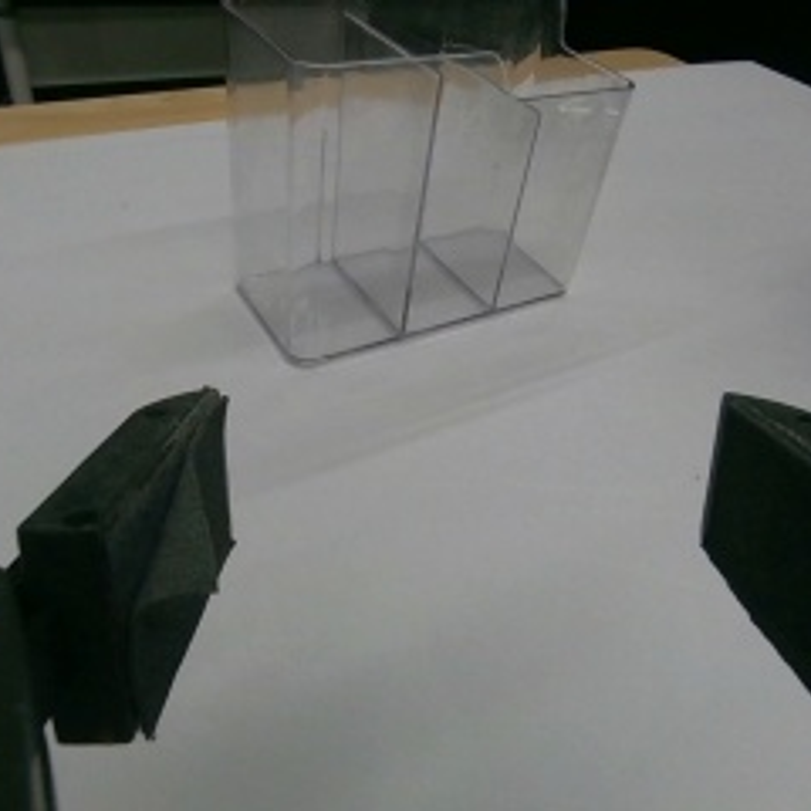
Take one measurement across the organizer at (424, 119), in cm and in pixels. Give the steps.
True size ~ 13.1 cm
Edges: (234, 182), (599, 182)
Size in the image = 599 - 234 = 365 px
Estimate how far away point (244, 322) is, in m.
0.270
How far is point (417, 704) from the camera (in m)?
0.170
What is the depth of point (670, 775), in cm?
16.5
